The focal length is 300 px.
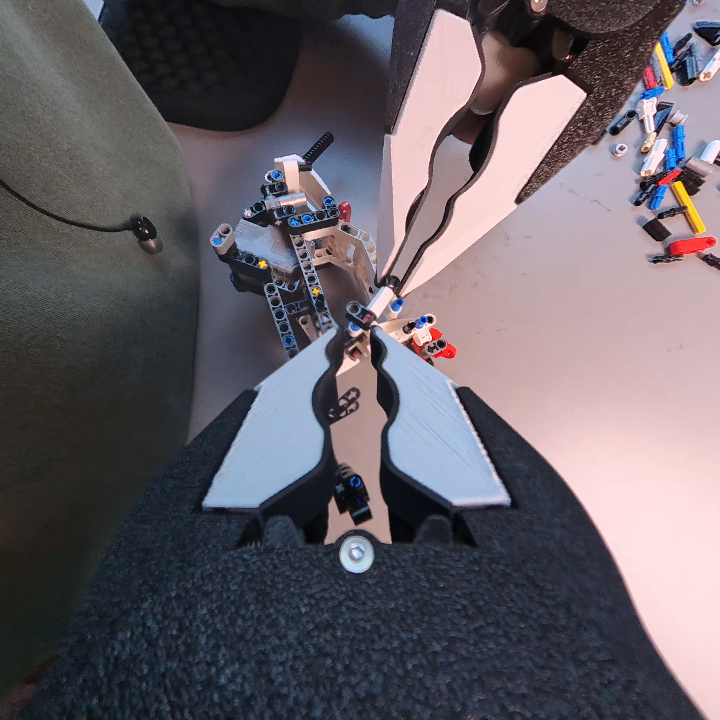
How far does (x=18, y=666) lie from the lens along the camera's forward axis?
6.04 inches

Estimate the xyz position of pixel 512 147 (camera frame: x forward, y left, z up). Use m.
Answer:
(0.122, -0.062, 0.086)

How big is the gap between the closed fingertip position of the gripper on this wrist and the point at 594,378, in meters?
0.173

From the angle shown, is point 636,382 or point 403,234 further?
point 636,382

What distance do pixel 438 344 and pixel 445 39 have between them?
0.130 meters

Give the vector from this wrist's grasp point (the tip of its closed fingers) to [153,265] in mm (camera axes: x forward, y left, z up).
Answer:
(51, 139, 49)

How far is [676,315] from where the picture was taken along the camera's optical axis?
0.205 metres

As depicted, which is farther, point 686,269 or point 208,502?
point 686,269

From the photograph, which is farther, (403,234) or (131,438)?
(131,438)

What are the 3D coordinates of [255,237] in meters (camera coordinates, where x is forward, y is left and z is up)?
(0.169, 0.059, 0.069)

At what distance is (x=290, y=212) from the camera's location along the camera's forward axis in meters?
0.165

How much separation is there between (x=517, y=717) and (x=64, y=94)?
26.5 centimetres

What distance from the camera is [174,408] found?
22.2 centimetres

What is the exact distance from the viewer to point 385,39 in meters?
0.249

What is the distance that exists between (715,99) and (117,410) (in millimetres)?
453

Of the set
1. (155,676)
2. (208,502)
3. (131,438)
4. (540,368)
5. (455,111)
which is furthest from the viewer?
(540,368)

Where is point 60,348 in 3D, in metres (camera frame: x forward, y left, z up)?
(0.156, 0.155, 0.006)

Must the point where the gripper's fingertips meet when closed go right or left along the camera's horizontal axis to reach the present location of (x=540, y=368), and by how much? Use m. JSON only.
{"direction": "right", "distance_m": 0.127}

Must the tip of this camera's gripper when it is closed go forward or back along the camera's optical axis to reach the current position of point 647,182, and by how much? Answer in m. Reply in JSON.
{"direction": "forward", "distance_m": 0.060}

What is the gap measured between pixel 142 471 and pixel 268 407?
181 mm

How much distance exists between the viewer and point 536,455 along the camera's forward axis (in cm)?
7.4

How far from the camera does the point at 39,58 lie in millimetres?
139

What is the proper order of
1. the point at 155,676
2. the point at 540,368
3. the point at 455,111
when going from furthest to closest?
the point at 540,368 > the point at 455,111 > the point at 155,676

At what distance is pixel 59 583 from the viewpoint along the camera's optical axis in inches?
6.43

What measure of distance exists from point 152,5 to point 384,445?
0.406 metres

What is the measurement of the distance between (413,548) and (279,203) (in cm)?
17.1

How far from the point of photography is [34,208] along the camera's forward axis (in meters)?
0.141
